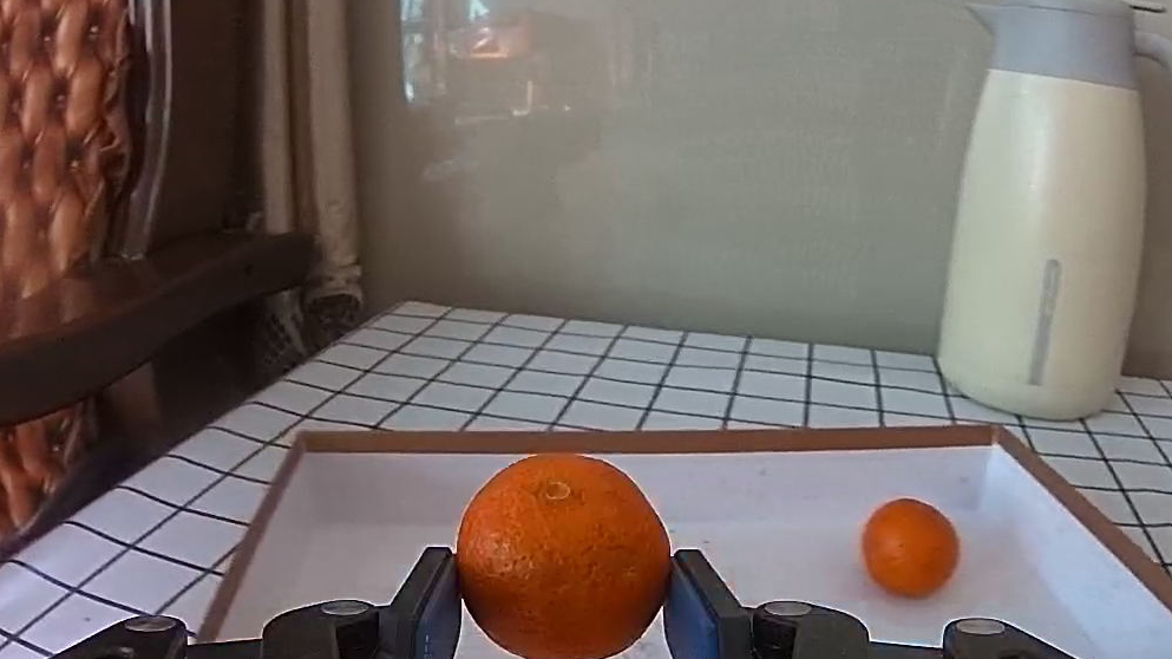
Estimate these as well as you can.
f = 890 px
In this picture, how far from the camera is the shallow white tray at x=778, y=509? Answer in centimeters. 39.0 centimeters
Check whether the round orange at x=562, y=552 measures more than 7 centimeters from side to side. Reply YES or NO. NO
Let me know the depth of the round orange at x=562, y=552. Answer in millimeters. 134 millimeters
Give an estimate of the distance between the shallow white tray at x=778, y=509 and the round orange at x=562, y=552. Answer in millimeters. 276 millimeters
